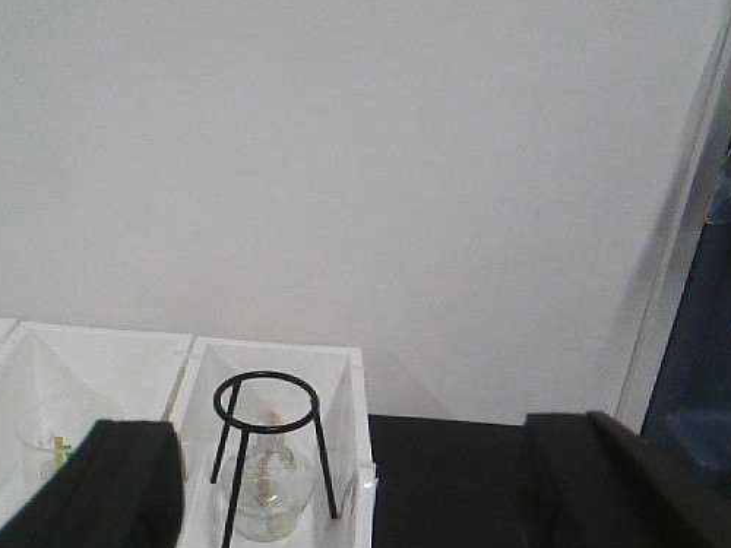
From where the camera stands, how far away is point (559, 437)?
0.340ft

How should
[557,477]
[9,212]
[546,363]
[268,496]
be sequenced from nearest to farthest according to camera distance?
[557,477]
[268,496]
[9,212]
[546,363]

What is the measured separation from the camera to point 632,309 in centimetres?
73.9

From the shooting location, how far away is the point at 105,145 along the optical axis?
0.65 meters

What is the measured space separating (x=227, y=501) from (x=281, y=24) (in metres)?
0.40

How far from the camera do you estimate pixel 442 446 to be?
0.74 metres

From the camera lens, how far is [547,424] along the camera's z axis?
109 mm

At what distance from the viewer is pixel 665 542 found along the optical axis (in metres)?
0.08

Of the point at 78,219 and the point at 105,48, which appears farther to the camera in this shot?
the point at 78,219

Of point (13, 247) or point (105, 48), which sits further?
point (13, 247)

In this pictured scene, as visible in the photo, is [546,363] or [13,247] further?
[546,363]

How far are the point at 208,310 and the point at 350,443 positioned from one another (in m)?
0.23

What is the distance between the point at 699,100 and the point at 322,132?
34.3 cm

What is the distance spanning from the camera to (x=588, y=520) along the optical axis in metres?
0.09

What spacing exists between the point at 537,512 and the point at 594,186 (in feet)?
2.06

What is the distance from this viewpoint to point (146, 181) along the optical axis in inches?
26.24

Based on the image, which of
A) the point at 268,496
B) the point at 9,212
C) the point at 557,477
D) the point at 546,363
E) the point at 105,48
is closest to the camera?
the point at 557,477

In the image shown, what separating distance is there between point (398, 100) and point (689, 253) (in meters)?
0.32

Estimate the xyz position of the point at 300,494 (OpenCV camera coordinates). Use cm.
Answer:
(-5.3, 18.1, 59.0)

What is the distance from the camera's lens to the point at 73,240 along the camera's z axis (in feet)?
2.25

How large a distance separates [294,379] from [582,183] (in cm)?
33.0

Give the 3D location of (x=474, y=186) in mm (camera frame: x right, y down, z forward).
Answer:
(103, -83, 683)

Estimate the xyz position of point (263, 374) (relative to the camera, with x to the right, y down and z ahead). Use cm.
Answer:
(-8.4, 8.3, 59.1)
